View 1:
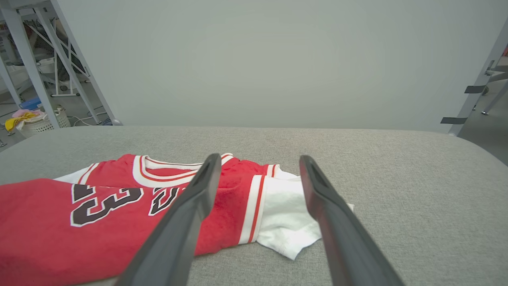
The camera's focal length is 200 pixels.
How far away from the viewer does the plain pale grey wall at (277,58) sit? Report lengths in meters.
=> around 0.54m
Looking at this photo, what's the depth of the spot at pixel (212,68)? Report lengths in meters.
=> around 0.59m
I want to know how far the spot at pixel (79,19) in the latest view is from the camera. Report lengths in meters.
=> around 0.57m
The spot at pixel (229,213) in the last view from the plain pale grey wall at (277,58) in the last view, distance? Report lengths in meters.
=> around 0.46m
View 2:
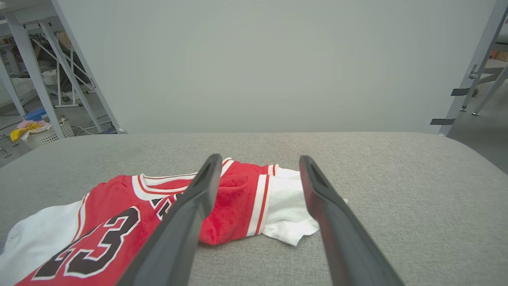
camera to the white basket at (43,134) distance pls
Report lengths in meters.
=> around 1.16m
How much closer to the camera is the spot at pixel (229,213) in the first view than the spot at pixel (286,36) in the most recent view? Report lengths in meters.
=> 0.32m
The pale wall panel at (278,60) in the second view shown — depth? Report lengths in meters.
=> around 0.56m
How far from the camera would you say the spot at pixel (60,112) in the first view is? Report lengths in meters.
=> around 1.23m
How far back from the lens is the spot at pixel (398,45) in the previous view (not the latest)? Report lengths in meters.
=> around 0.47m
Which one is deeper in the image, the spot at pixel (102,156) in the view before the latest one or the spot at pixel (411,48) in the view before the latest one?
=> the spot at pixel (411,48) in the view before the latest one
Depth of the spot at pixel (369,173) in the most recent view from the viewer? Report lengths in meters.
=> around 0.30m
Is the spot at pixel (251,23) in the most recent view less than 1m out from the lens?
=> yes
